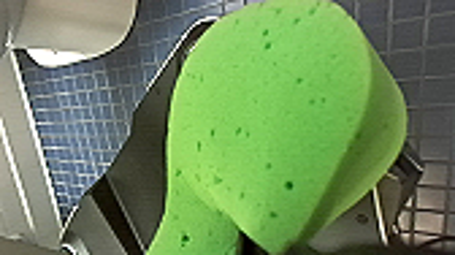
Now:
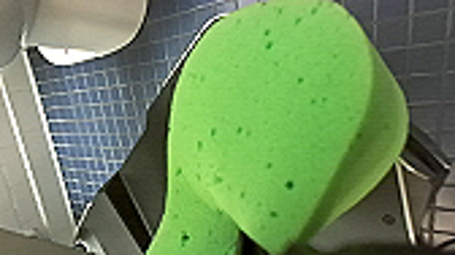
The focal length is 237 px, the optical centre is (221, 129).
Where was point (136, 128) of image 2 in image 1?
[125, 131]
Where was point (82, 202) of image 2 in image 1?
[69, 204]
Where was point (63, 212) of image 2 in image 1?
[50, 216]
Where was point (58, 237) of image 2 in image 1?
[44, 240]
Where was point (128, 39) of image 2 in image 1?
[117, 42]
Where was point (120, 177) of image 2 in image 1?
[107, 180]
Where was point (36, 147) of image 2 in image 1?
[23, 150]
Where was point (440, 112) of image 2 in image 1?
[418, 116]
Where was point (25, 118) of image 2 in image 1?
[12, 120]
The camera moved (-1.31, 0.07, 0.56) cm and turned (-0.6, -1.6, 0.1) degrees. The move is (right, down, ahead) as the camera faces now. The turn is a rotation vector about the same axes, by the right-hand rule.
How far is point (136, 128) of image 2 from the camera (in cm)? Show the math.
In image 1: (125, 131)
Lens distortion: small
Without the rotation = (125, 131) rotated by (0.6, 1.6, -0.1) degrees = (133, 129)
Disparity in x = 133 - 136 = -3 px, too small to triangulate
Depth by eye ≈ 76.0 cm
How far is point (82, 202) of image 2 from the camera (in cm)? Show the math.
In image 1: (69, 204)
Lens distortion: small
Without the rotation = (69, 204) rotated by (0.6, 1.6, -0.1) degrees = (79, 200)
Disparity in x = 79 - 82 = -3 px, too small to triangulate
Depth by eye ≈ 102.2 cm
